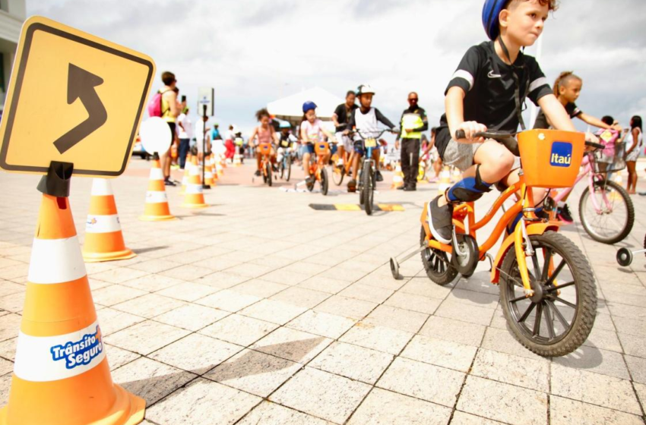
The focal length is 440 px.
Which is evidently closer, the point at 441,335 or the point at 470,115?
the point at 441,335

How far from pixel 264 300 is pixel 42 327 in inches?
61.6

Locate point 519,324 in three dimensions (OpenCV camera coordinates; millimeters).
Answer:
(1041, 594, 2352)

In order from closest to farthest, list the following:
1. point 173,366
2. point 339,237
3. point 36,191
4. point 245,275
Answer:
point 173,366, point 245,275, point 339,237, point 36,191

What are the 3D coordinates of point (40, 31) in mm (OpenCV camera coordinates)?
(-889, -571, 1398)

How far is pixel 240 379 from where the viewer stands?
6.30ft

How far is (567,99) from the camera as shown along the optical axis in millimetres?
4855

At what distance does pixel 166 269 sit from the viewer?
3.66 meters

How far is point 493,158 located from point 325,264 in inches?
75.7

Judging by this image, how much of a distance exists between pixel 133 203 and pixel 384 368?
6.69m

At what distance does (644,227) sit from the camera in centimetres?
645

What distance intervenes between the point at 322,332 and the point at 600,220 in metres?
4.74

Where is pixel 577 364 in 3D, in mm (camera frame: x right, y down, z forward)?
(1237, 741, 2160)

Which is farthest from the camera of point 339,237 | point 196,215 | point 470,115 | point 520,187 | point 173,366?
point 196,215

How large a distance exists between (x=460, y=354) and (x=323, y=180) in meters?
8.03

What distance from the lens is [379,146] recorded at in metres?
8.27

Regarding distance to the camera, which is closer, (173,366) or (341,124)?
(173,366)

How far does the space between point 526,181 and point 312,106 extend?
8487 mm

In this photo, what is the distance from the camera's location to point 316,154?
405 inches

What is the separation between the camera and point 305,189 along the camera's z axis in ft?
38.4

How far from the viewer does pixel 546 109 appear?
2762 millimetres

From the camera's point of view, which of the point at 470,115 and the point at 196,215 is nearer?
the point at 470,115

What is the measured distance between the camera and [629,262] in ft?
12.5
